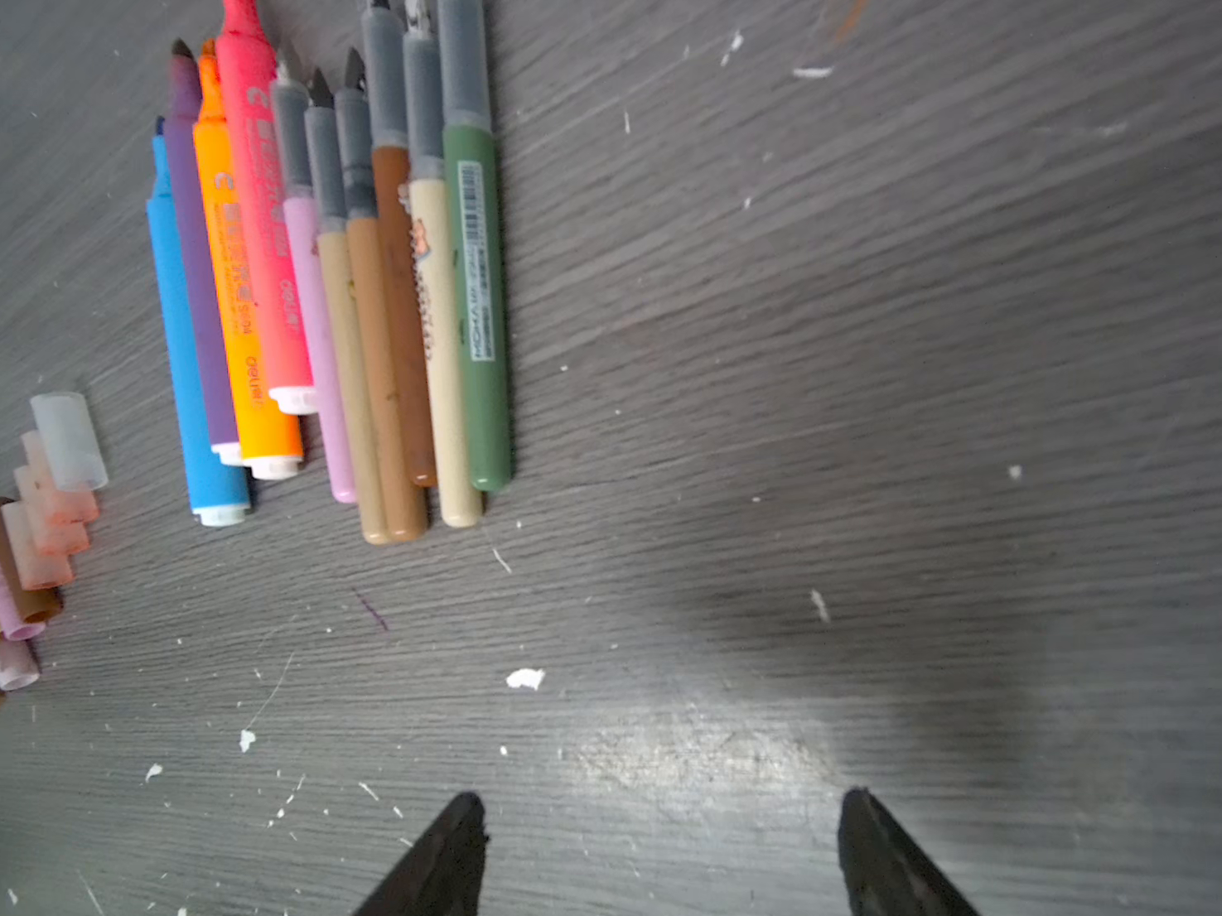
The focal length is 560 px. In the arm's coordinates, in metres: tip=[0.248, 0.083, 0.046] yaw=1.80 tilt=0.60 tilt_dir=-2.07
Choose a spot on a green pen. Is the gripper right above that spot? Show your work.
Green pen: at (472, 136)
Going straight down, the gripper lands at: (734, 728)
Gap right in the image ≈ -0.061 m
Gap up in the image ≈ 0.127 m
Image right, in the arm's axes = (cos(yaw), sin(yaw)) = (cos(1.80), sin(1.80)) = (-0.227, 0.974)
Image up, in the arm's axes = (-sin(yaw), cos(yaw)) = (-0.974, -0.227)
Move = gap right * image right + gap up * image up = -0.061 * (-0.227, 0.974) + 0.127 * (-0.974, -0.227) = (-0.110, -0.088) m
Target = tip + move = (0.248, 0.083) + (-0.110, -0.088) = (0.138, -0.005) m
Distance to move = sqrt((-0.110)^2 + (-0.088)^2) = 0.141 m
Lined up (within 0.02 m)? 0.141 >= 0.02, so no
